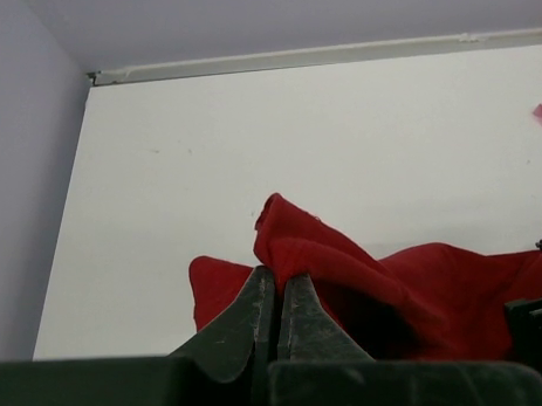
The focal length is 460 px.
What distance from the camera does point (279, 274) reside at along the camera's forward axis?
134 mm

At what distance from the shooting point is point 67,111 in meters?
0.75

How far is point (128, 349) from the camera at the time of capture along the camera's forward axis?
0.56 metres

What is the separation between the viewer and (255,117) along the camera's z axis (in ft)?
2.23

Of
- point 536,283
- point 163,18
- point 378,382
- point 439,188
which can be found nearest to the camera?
point 378,382

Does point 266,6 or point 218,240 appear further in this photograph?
point 266,6

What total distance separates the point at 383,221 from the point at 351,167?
89 millimetres

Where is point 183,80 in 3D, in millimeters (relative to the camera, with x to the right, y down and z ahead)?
(-137, -192, 742)

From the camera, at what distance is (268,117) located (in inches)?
26.64

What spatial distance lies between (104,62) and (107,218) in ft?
0.94

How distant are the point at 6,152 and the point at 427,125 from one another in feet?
1.84

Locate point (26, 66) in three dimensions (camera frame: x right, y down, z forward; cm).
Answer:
(-34.0, -19.0, 67.1)

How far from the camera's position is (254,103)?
0.69 m

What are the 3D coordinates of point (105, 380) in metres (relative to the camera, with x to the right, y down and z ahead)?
(-0.012, 0.013, 0.034)

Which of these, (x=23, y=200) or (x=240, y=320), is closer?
(x=240, y=320)

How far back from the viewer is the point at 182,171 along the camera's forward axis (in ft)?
2.18

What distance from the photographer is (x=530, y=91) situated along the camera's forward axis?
612 mm

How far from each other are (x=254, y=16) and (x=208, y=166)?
23.1 centimetres

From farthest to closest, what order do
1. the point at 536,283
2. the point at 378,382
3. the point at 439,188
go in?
the point at 439,188 > the point at 536,283 > the point at 378,382

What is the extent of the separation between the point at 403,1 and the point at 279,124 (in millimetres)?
245

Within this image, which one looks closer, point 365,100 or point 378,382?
point 378,382

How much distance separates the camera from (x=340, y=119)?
65.1 cm

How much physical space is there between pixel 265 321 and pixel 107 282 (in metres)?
0.56
